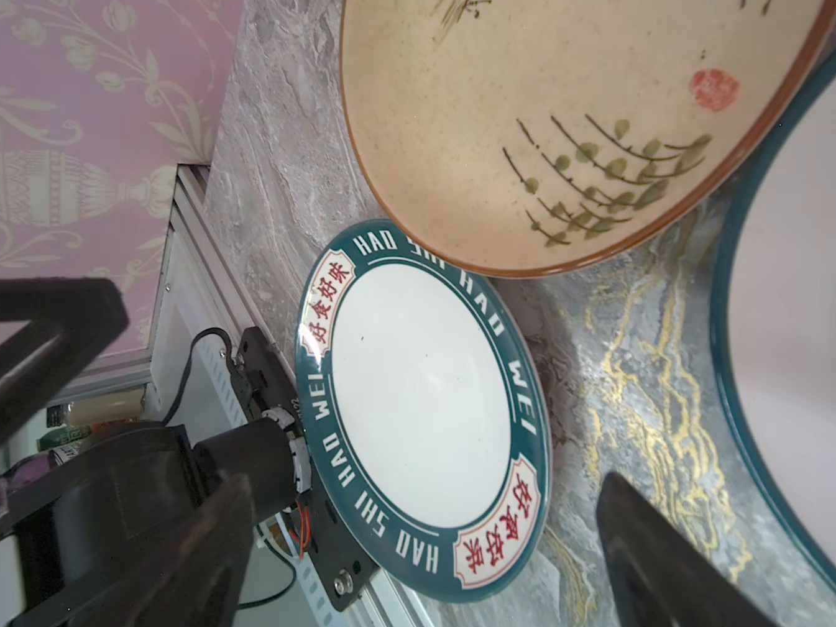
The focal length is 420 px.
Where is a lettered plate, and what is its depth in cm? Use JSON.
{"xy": [420, 394], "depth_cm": 22.5}
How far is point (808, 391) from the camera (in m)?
0.114
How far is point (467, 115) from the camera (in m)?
0.187
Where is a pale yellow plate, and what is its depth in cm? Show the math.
Location: (582, 44)
Opposite edges: (342, 85), (798, 85)
Apparent size = 798 − 342 = 456 px
Physical size ≈ 16.8 cm
Distance = focal length × physical size / apparent size = 420 × 16.8 / 456 = 15.5 cm
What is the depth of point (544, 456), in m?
0.163
